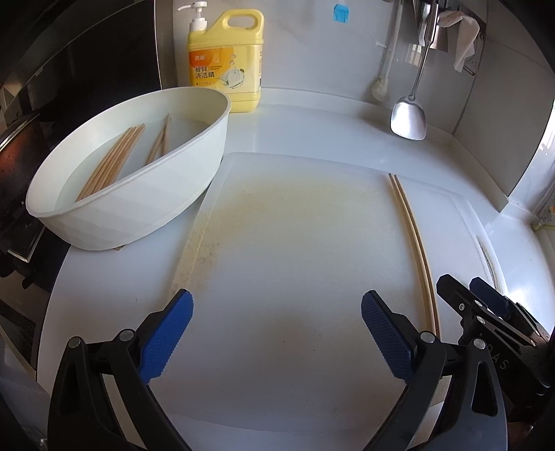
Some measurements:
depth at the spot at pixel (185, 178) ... 159 mm
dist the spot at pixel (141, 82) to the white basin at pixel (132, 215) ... 364 mm
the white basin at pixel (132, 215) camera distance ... 138 mm
